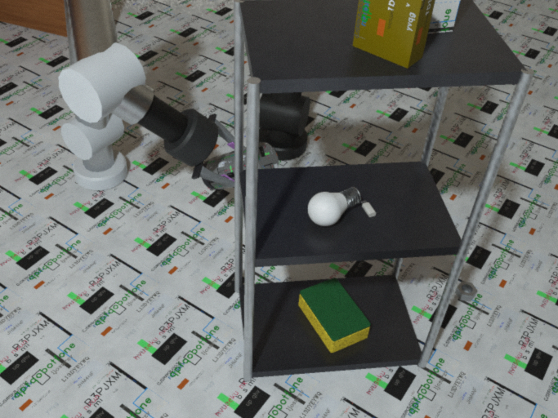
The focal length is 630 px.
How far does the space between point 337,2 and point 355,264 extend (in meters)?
0.578

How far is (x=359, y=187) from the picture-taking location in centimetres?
95.1

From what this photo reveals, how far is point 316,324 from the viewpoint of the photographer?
107.5 cm

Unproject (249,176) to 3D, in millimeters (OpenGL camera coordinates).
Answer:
(-34, 37, -727)

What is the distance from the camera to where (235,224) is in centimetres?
104.1

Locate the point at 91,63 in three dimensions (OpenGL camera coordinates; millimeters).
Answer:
(-270, 209, -898)

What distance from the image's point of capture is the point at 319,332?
1.072 metres

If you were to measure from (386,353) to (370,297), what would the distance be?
0.389 feet

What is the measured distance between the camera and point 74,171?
134.0 centimetres

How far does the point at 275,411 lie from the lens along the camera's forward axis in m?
0.992

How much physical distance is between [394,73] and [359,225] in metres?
0.278

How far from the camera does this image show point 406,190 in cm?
95.0

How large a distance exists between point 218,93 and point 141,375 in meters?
0.845

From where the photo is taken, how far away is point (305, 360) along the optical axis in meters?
1.045

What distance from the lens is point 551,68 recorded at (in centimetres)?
180.6

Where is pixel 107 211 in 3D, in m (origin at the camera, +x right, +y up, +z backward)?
(-0.357, -0.006, -1.301)

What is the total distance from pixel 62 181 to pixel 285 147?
1.636 ft
